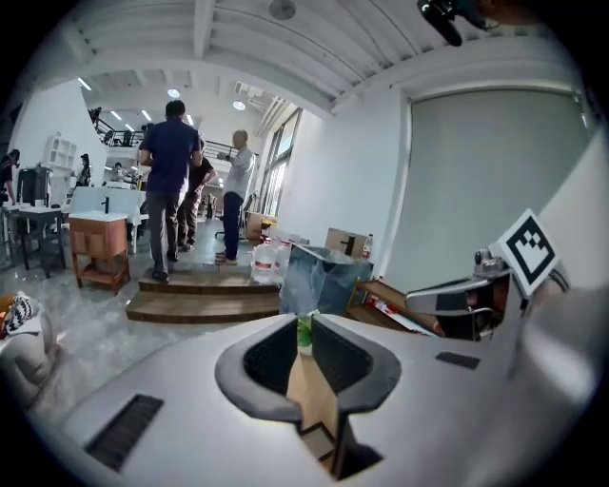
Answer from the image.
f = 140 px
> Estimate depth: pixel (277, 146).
492.4 cm
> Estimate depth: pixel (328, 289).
90.1 cm
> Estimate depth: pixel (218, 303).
122.9 cm
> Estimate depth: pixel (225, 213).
158.8 cm
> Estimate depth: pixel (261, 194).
571.9 cm
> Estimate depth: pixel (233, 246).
171.5 cm
